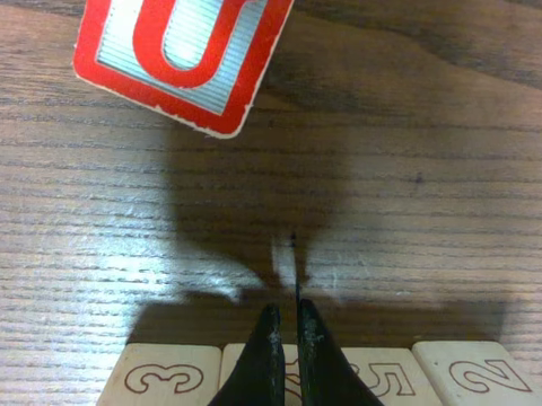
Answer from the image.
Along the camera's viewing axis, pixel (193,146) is 9.5 cm out.
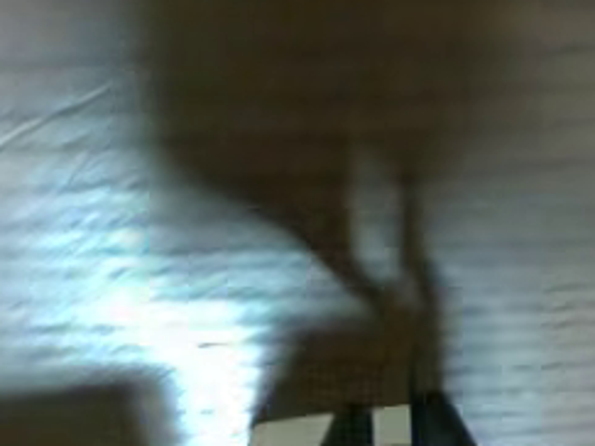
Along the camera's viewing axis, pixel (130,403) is 12.2 cm out.
